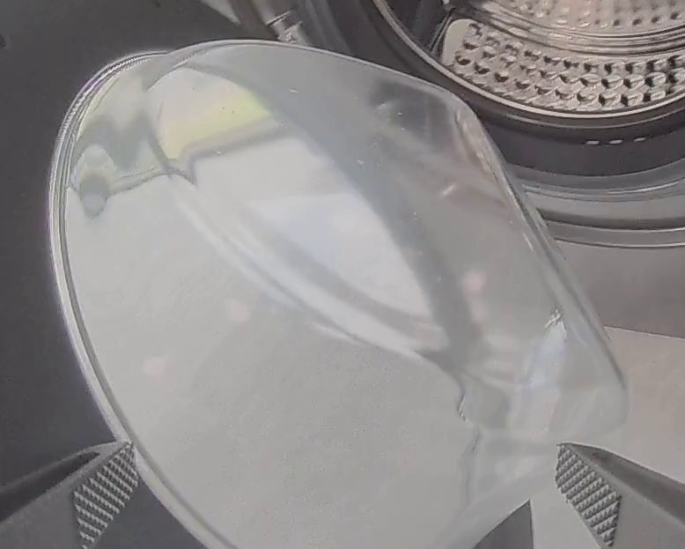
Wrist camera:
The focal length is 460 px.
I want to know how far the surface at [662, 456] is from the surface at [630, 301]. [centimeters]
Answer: About 18.9 centimeters, straight-line.
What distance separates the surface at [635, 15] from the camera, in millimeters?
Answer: 415 millimeters or so.
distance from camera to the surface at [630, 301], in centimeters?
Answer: Estimated at 46.6 centimeters.
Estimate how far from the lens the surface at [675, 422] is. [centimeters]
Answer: It's about 46.1 centimeters away.
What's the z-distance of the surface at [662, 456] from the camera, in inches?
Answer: Roughly 17.9 inches from the viewpoint.
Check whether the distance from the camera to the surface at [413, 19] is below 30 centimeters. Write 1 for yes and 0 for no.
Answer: 0
